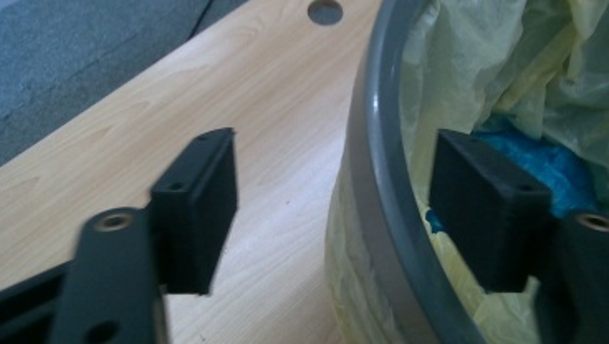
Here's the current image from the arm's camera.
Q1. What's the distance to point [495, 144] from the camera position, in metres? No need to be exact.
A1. 0.27 metres

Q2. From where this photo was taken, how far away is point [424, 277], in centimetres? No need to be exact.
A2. 8 centimetres

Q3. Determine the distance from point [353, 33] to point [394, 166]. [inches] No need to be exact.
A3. 17 inches

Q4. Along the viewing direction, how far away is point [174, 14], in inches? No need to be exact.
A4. 50 inches

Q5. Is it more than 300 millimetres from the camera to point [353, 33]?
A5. yes

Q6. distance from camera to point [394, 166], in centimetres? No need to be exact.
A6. 9 centimetres

